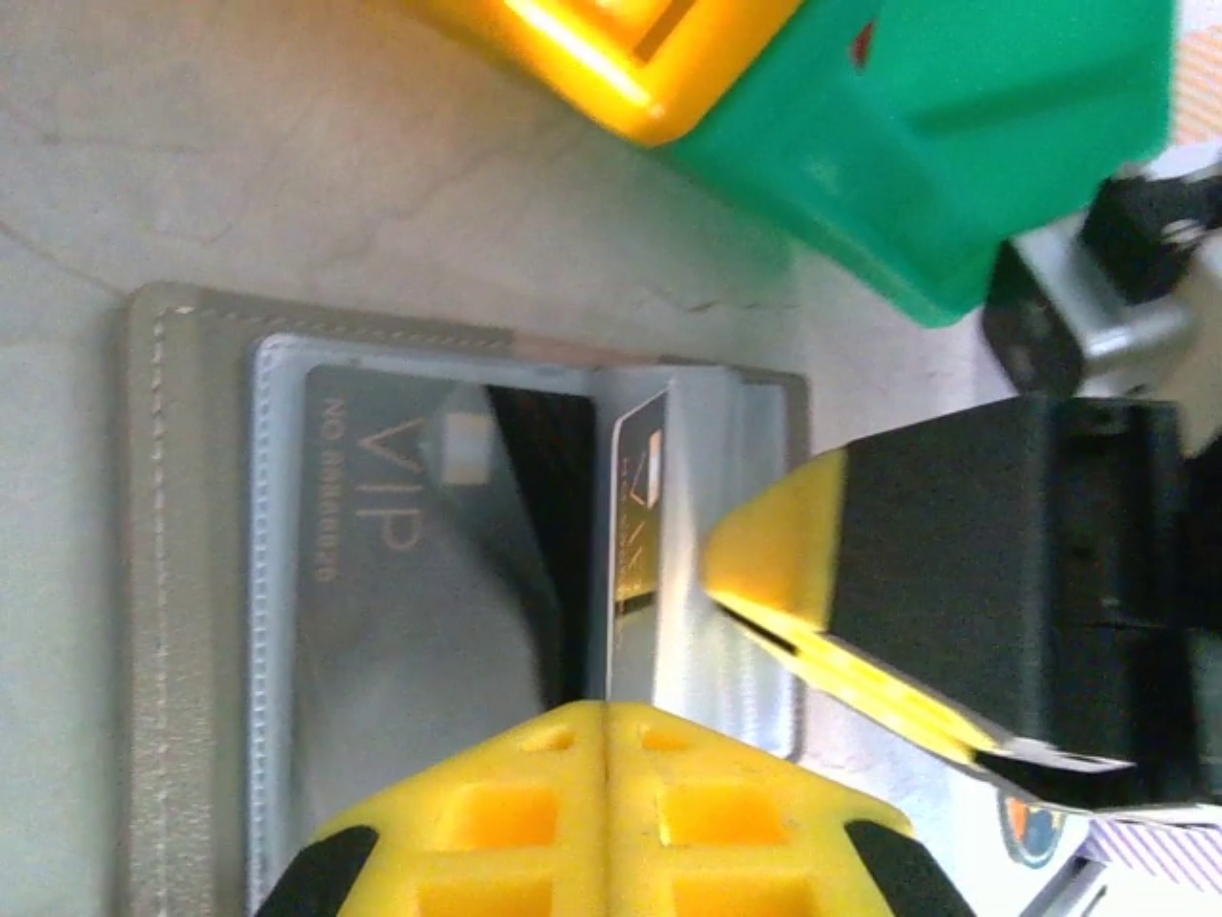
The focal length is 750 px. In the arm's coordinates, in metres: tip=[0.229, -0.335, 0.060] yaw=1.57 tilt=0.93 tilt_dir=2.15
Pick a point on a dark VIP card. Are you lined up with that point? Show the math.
Dark VIP card: pixel (411, 575)
Where the gripper would land if lowered straight down: (446, 692)
Error right in the picture ≈ -0.006 m
Error up in the picture ≈ 0.018 m
Picture right, in the arm's axes = (cos(yaw), sin(yaw)) = (cos(1.57), sin(1.57)) = (0.001, 1.000)
Picture up, in the arm's axes = (-sin(yaw), cos(yaw)) = (-1.000, 0.001)
Move = error right × picture right + error up × picture up = -0.006 × (0.001, 1.000) + 0.018 × (-1.000, 0.001) = (-0.018, -0.006) m
New position = tip + move = (0.229, -0.335) + (-0.018, -0.006) = (0.211, -0.341) m
Length of the move = √((-0.018)² + (-0.006)²) = 0.019 m
Lined up (within 0.02 m)? 0.019 < 0.02, so yes
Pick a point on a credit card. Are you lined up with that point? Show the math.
Credit card: pixel (644, 505)
Where the gripper would land if lowered straight down: (446, 692)
Error right in the picture ≈ 0.040 m
Error up in the picture ≈ 0.027 m
Picture right, in the arm's axes = (cos(yaw), sin(yaw)) = (cos(1.57), sin(1.57)) = (0.001, 1.000)
Picture up, in the arm's axes = (-sin(yaw), cos(yaw)) = (-1.000, 0.001)
Move = error right × picture right + error up × picture up = 0.040 × (0.001, 1.000) + 0.027 × (-1.000, 0.001) = (-0.027, 0.040) m
New position = tip + move = (0.229, -0.335) + (-0.027, 0.040) = (0.202, -0.295) m
Length of the move = √((-0.027)² + 0.040²) = 0.048 m
Lined up (within 0.02 m)? 0.048 ≥ 0.02, so no
